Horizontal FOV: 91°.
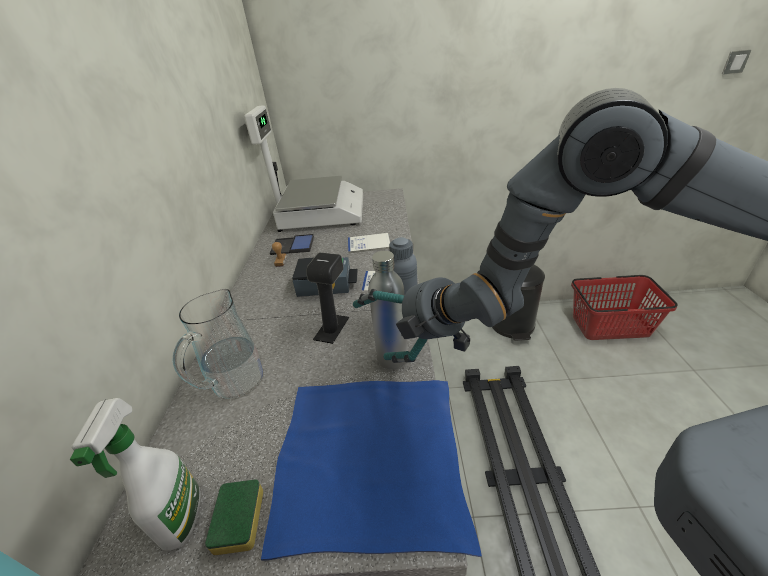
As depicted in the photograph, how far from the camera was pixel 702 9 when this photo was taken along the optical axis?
1523mm

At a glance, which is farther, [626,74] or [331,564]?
[626,74]

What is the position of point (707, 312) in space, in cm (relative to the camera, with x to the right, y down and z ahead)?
(185.8, 14.1, 215.8)

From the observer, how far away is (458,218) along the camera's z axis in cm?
202.8

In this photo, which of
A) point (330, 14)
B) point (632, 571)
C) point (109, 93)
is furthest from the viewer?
point (330, 14)

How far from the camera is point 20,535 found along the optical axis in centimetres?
48.8

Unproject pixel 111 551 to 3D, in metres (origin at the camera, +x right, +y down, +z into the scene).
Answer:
(-0.424, 0.410, 0.585)

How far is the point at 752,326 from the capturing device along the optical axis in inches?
80.34

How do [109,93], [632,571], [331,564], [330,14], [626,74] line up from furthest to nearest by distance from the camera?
1. [626,74]
2. [330,14]
3. [632,571]
4. [109,93]
5. [331,564]

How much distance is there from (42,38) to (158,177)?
29.9 cm

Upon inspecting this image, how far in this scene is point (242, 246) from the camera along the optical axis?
1289 mm

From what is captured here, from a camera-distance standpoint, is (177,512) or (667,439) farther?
(667,439)

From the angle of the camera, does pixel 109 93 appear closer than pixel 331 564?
No

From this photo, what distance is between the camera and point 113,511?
635 mm

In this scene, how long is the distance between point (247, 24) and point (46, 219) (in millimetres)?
1359

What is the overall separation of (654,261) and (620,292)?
12.03 inches

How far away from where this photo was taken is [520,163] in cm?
186.5

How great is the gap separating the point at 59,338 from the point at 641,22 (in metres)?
2.169

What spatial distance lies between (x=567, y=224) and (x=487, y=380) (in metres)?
0.965

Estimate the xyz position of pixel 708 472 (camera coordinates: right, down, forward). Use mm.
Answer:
(279, 159, 323)

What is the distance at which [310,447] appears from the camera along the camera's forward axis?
0.699m

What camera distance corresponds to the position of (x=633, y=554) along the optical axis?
1.248 meters

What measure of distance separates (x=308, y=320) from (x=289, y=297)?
0.443 ft
